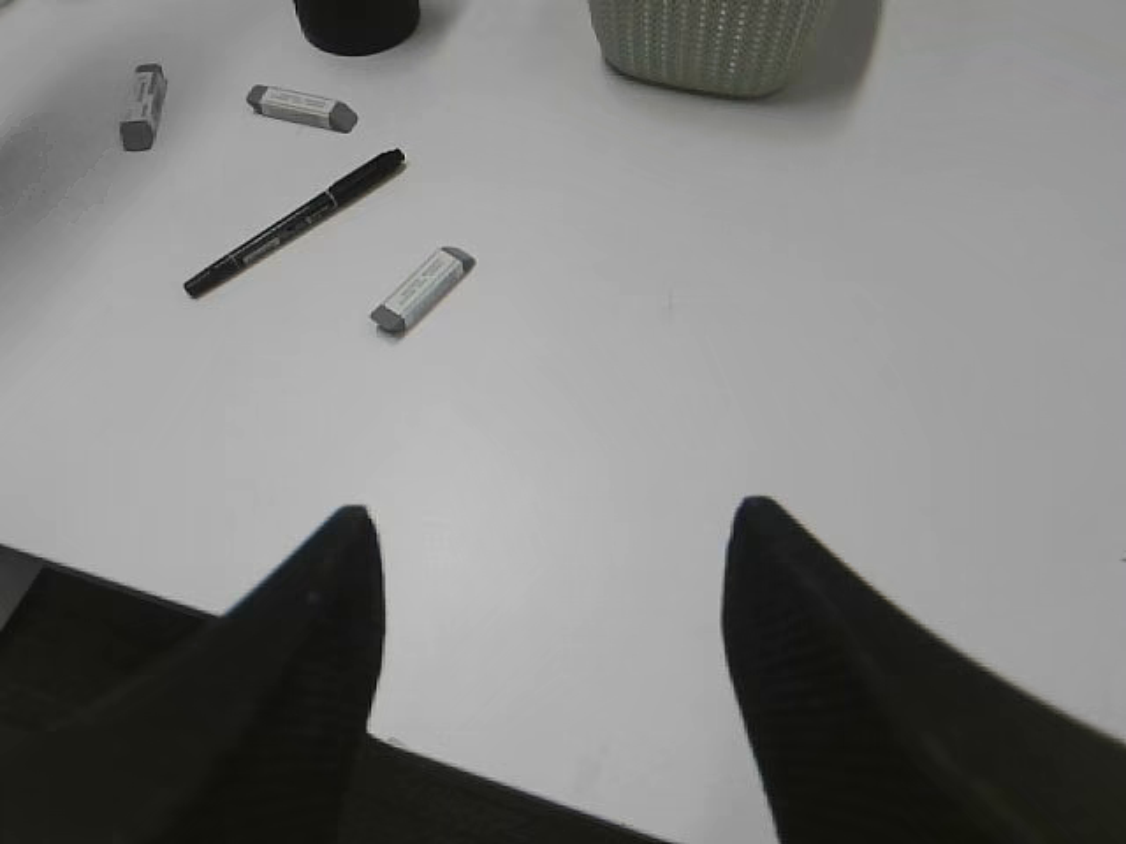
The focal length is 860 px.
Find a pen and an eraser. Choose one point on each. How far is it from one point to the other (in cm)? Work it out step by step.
Pen: at (370, 174), depth ≈ 47.9 cm
Eraser: at (294, 106), depth ≈ 50.5 cm
Gap in the image plane ≈ 6.8 cm
Depth gap = 50.5 − 47.9 = 2.6 cm
Straight-line distance = √(gap in the image plane² + depth gap²) = √(6.8² + 2.6²) = 7.3 cm
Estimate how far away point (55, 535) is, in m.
0.38
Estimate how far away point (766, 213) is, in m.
0.47
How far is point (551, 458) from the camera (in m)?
0.39
